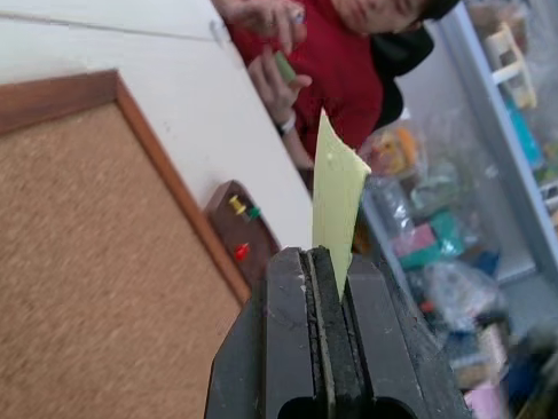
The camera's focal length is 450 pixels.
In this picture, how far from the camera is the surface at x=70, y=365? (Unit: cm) 16.2 centimeters
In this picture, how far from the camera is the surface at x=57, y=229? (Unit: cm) 18.3 centimeters
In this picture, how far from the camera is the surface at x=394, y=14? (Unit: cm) 90.0 centimeters
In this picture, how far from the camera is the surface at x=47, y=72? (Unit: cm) 23.8 centimeters
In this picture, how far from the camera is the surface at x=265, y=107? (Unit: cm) 66.9 centimeters
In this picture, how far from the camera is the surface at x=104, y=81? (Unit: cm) 25.8 centimeters
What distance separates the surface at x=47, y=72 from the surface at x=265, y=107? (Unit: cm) 45.0 centimeters
